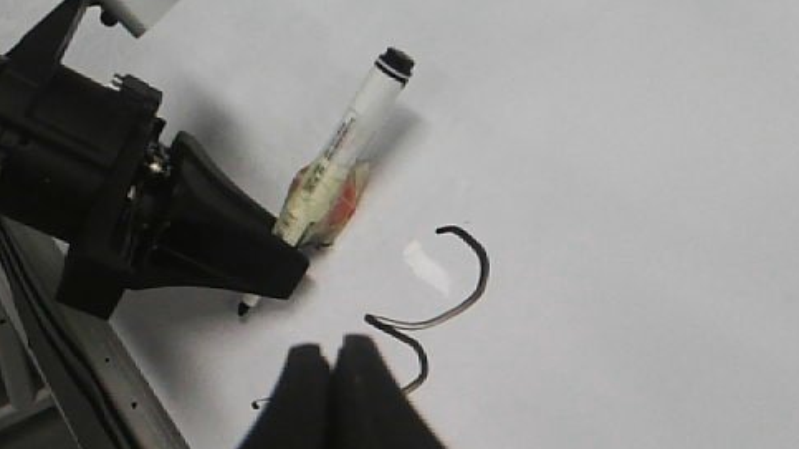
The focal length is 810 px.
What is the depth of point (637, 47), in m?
0.301
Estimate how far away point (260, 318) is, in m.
0.369
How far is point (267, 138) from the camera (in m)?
0.405
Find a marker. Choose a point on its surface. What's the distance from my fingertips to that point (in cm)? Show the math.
Where the fingertips would meet: at (340, 400), depth ≈ 11.7 cm
Marker: at (316, 189), depth ≈ 34.2 cm
Ahead = object depth - fingertip depth = 34.2 - 11.7 = 22.5 cm
Right of the fingertips ≈ -0.9 cm
Down from the fingertips ≈ -2.8 cm
Straight-line distance = √(ahead² + right² + down²) = √(22.5² + (-0.9)² + (-2.8)²) = 22.7 cm
